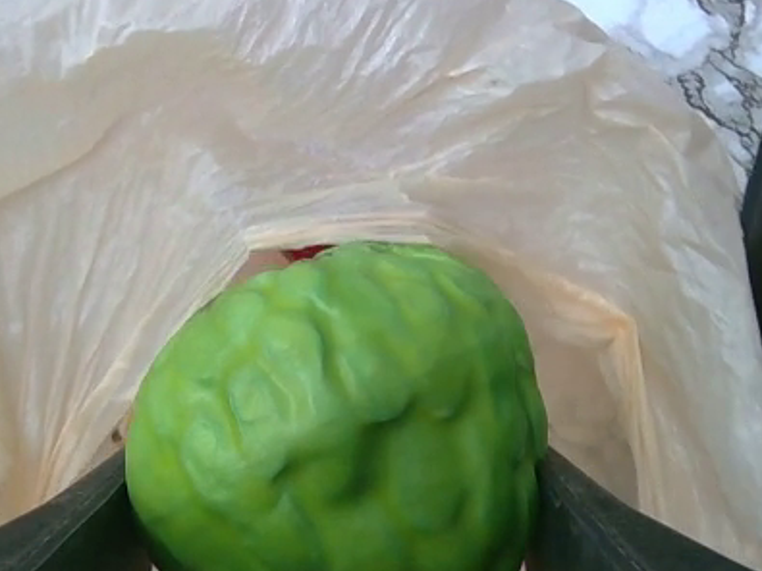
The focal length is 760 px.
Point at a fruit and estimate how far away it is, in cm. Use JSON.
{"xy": [338, 436], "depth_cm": 10.4}
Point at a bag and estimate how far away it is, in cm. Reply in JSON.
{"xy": [8, 191], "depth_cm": 14.6}
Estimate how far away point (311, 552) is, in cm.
10.6
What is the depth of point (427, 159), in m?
0.163
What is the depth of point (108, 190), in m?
0.154
